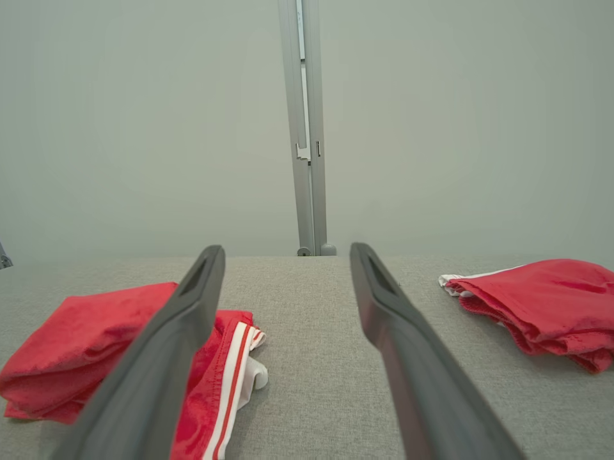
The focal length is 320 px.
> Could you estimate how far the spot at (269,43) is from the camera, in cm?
Around 65.3 cm
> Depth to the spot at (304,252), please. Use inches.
Around 32.5 in
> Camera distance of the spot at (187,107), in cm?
Around 70.7 cm
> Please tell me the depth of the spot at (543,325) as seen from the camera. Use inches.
Around 10.2 in
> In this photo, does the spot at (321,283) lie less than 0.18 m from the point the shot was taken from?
No
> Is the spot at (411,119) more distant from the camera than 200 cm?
No
